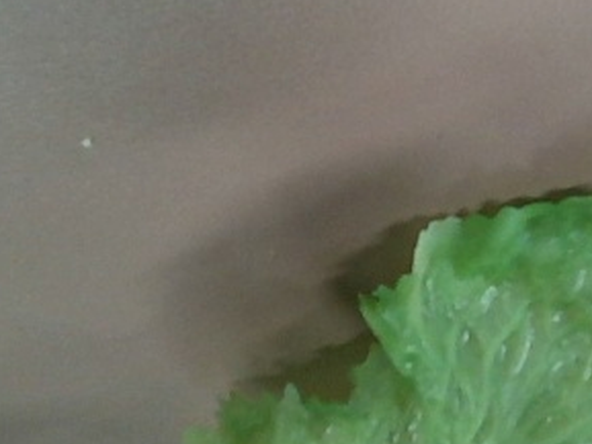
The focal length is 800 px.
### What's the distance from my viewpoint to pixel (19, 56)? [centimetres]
roughly 13.8 centimetres

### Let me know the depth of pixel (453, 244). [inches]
roughly 5.7 inches

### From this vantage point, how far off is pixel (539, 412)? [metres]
roughly 0.150 metres

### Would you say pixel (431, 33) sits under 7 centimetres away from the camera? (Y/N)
N

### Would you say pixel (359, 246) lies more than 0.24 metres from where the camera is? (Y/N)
N

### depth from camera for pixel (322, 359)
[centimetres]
roughly 17.5 centimetres

